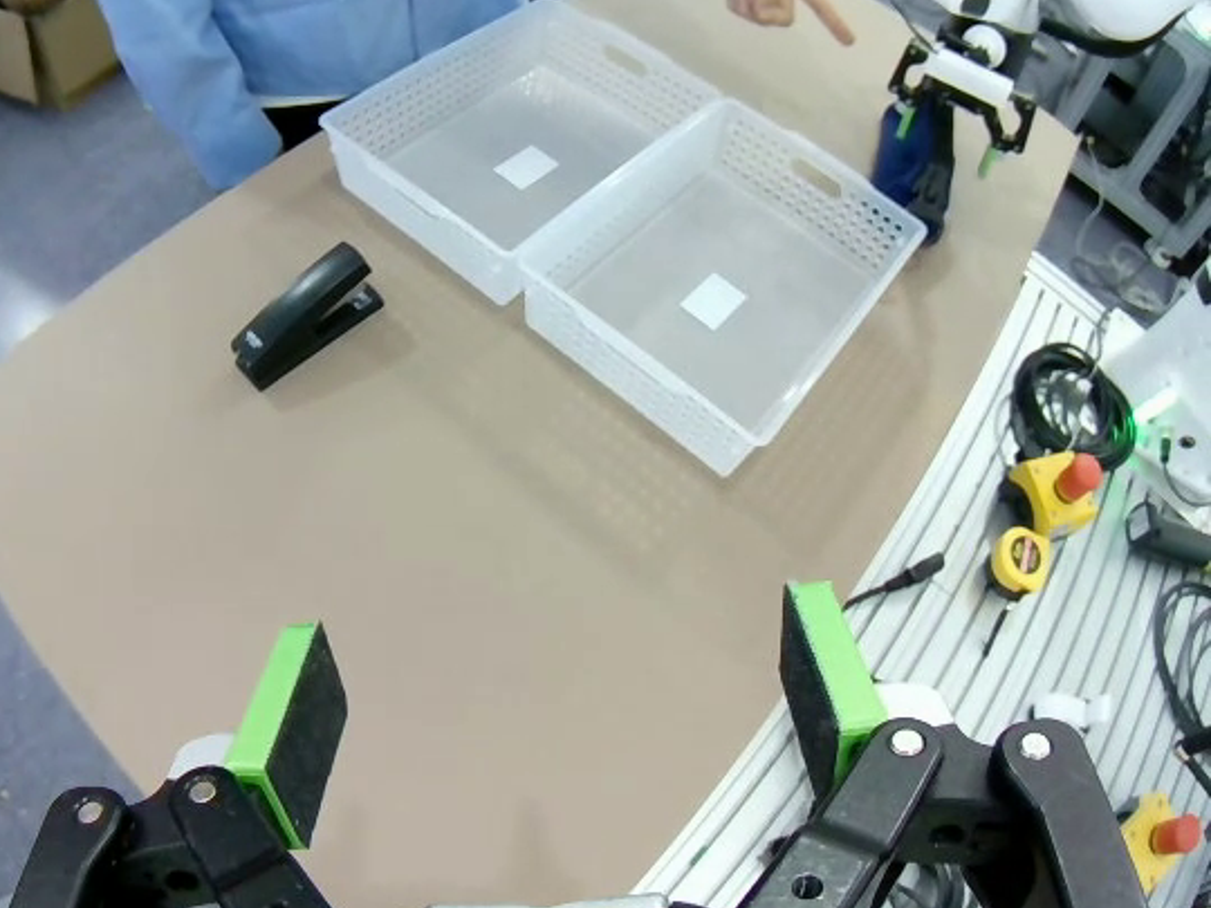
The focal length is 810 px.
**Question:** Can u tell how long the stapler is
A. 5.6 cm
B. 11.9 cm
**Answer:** B. 11.9 cm

